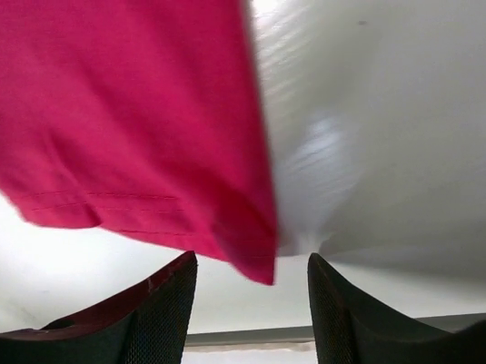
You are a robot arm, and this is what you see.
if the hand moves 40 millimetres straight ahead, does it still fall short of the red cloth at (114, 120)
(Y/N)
N
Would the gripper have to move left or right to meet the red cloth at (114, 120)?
left
